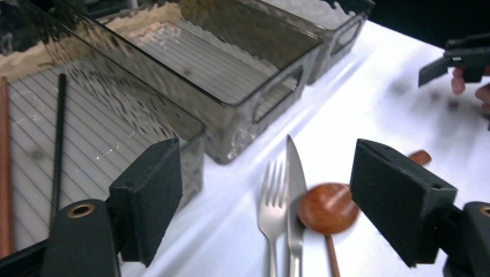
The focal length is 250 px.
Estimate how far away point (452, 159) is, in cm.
28.4
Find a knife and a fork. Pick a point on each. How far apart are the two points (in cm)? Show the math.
Knife: at (296, 184), depth ≈ 23.3 cm
Fork: at (273, 206), depth ≈ 21.6 cm
Difference across the image ≈ 2.8 cm
Depth difference = 23.3 − 21.6 = 1.7 cm
Total distance = √(difference across the image² + depth difference²) = √(2.8² + 1.7²) = 3.3 cm
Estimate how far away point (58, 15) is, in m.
0.271
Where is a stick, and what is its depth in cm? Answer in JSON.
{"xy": [4, 188], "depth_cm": 19.2}
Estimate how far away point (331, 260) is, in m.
0.194
